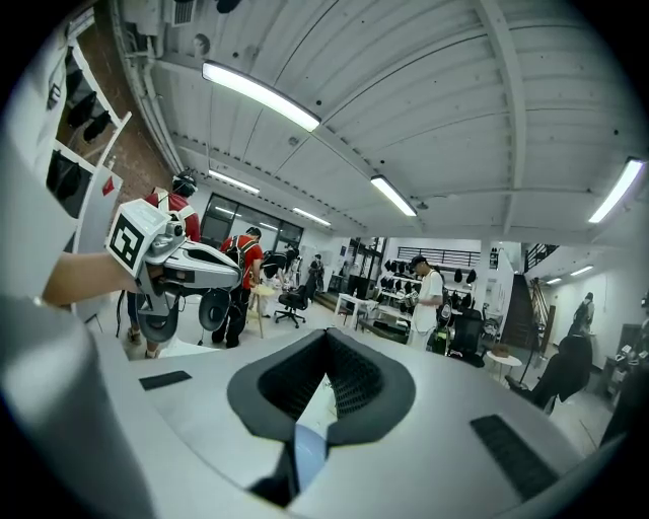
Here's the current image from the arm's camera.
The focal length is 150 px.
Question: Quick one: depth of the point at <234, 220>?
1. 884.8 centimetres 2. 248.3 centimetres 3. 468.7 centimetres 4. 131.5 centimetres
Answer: 3

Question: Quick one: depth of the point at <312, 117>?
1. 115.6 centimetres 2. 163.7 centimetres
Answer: 1

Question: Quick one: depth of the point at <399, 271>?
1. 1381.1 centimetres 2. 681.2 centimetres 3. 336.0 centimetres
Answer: 3

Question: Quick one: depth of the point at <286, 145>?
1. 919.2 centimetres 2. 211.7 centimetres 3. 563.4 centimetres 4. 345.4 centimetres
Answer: 2

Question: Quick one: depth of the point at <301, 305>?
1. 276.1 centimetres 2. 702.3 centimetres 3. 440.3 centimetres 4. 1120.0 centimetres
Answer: 1

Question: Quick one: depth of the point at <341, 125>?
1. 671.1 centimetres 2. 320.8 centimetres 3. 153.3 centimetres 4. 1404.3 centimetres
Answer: 3

